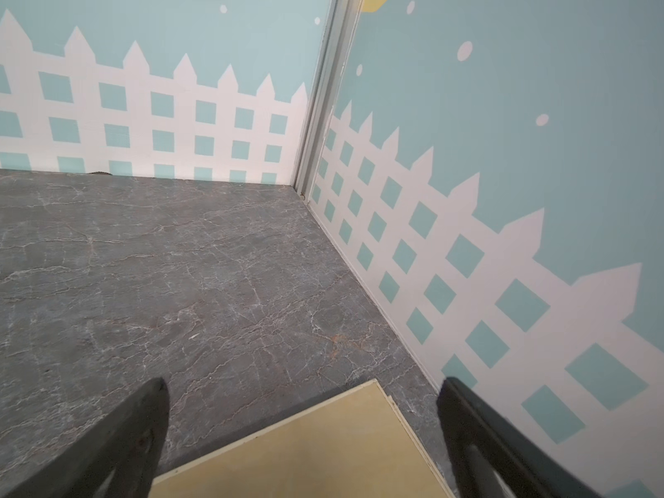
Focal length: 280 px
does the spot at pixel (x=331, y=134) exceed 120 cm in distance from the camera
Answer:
Nope.
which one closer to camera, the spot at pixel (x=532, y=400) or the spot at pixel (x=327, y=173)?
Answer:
The spot at pixel (x=532, y=400) is in front.
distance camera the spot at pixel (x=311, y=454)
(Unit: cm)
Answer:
Estimated at 18.9 cm.
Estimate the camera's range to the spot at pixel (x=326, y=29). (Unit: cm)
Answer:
Close to 42.6 cm.
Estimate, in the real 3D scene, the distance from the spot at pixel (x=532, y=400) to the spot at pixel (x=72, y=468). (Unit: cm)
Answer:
About 31.1 cm, straight-line.
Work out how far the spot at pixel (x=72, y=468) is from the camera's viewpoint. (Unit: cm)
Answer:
Close to 5.7 cm.
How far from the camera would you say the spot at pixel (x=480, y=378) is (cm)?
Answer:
I'd say 29.5 cm.
